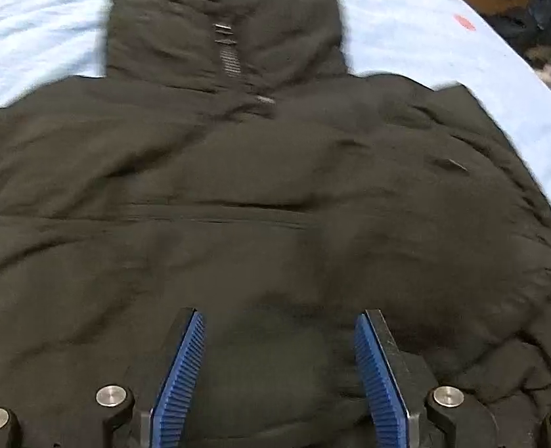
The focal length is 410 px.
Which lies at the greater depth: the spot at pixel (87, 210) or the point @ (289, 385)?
The spot at pixel (87, 210) is deeper.

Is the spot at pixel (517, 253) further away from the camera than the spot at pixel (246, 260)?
yes

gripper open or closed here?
Open, fingers apart

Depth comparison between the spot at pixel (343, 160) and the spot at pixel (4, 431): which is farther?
The spot at pixel (343, 160) is the more distant one.

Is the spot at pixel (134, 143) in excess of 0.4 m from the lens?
no

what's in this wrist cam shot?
A dark olive-brown garment with a collar and a short zipper lies spread on a pale surface, with two blue ribbed gripper fingers at the bottom of the frame.

